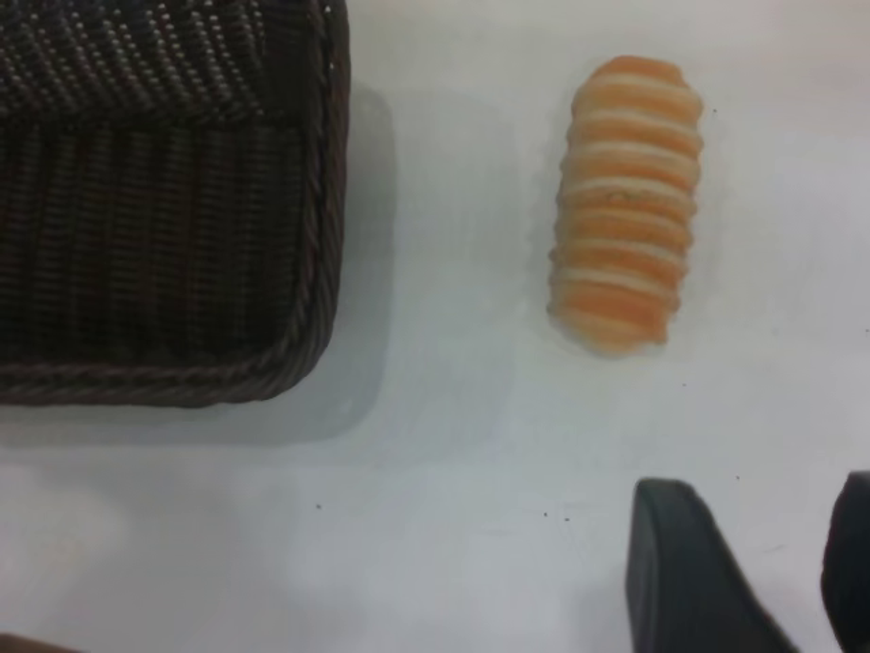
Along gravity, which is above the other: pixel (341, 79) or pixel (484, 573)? pixel (341, 79)
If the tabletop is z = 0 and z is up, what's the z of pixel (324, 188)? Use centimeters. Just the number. 9.7
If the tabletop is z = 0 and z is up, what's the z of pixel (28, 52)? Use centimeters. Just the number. 5.5
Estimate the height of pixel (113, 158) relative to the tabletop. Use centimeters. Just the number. 1.6
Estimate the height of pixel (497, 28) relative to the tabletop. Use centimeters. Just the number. 0.0
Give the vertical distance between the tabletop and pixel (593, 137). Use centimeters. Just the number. 3.9
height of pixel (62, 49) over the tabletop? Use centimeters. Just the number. 5.5
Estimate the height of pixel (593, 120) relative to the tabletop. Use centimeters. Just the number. 3.8
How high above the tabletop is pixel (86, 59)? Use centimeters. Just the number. 5.0
